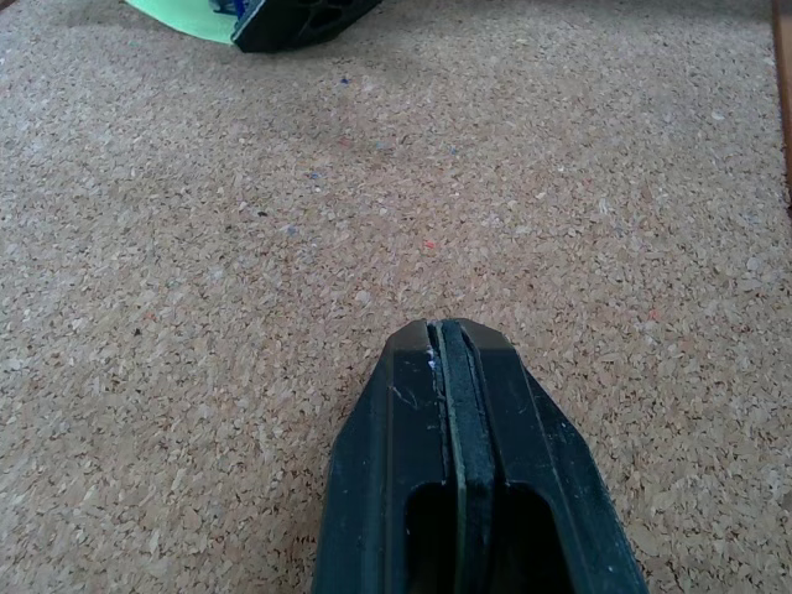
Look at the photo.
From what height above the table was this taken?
9.6 centimeters.
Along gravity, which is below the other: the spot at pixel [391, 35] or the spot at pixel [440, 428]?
The spot at pixel [391, 35].
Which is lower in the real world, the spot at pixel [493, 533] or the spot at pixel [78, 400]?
The spot at pixel [78, 400].
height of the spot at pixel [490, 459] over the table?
3.4 centimeters.
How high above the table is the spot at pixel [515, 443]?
3.4 centimeters.
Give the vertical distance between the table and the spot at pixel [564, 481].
3.4 centimeters.
